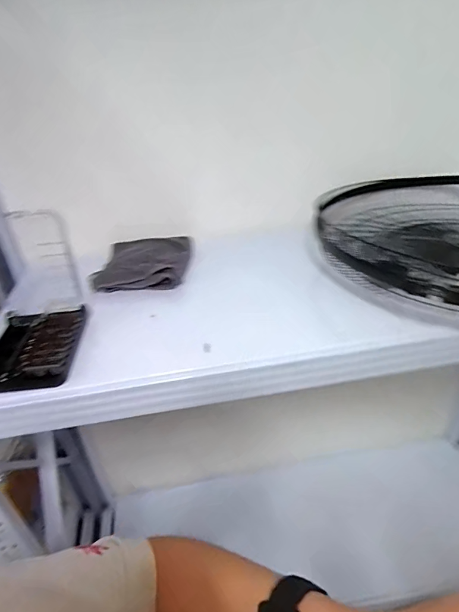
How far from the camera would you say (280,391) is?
1.570 feet

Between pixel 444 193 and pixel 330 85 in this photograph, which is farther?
pixel 444 193

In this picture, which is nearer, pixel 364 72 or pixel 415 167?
pixel 364 72

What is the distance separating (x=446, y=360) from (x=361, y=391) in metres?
0.774

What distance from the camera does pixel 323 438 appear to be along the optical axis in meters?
1.244

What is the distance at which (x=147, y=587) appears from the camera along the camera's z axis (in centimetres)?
31.9

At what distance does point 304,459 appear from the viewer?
4.061ft

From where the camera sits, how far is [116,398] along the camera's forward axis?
43.7 centimetres

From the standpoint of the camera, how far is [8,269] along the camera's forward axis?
72.4 centimetres

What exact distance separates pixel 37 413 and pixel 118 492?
80.7cm

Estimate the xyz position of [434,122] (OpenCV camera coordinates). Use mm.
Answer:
(363, -322, 730)

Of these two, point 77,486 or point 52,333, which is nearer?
point 52,333

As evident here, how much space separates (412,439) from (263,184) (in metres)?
0.951

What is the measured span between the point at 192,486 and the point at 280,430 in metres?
0.333

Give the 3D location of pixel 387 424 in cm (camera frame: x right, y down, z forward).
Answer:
(50.0, 38.1, 123.3)

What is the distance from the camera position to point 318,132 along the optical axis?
692 millimetres

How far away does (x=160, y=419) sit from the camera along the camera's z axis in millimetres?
1109

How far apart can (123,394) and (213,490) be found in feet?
2.985

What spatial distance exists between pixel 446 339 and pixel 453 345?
14 millimetres

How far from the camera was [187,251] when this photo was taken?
70.2 centimetres

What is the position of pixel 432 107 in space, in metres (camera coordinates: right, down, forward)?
(0.352, -0.342, 0.717)

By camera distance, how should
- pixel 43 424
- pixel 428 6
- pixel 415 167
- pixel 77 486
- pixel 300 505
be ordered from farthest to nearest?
1. pixel 300 505
2. pixel 77 486
3. pixel 415 167
4. pixel 428 6
5. pixel 43 424

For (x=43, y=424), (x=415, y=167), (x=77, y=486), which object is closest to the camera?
(x=43, y=424)
